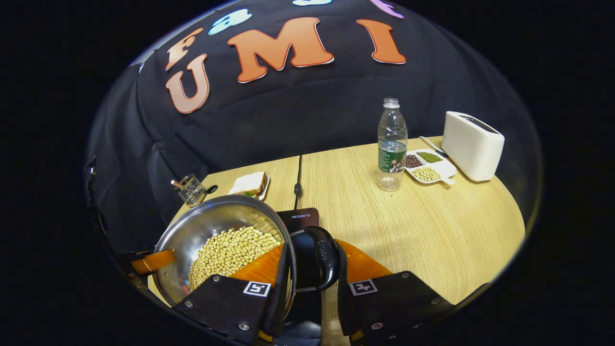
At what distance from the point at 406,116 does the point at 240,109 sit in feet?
2.211

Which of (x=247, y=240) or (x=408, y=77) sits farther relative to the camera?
(x=408, y=77)

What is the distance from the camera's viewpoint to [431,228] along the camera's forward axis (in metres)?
0.210

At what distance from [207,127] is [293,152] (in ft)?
1.354

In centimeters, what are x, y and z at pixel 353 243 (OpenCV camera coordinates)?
(8.2, 13.7, 24.5)

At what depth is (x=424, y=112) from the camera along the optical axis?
18.88 inches

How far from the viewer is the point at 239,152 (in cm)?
62.1

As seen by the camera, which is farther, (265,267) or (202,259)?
(202,259)

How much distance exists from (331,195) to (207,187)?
483mm

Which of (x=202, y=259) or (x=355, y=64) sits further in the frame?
(x=355, y=64)

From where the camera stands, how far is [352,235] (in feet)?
0.857

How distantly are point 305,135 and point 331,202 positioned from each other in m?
0.348

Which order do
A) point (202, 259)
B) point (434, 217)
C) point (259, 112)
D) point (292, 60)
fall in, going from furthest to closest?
point (259, 112), point (292, 60), point (434, 217), point (202, 259)

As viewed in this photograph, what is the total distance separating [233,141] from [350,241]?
602mm

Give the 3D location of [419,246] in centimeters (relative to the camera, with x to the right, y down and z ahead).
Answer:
(19.7, 13.9, 19.2)

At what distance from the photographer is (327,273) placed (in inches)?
3.85

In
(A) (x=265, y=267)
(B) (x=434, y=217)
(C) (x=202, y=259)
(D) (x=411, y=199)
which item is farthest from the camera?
(D) (x=411, y=199)

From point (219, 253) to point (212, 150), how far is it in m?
0.585

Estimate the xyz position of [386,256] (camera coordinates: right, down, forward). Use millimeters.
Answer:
(132, 153, 201)

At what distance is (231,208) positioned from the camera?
0.217m

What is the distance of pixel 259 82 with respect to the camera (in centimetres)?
43.6

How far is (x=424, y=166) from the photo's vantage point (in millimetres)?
328

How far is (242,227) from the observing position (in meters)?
0.226
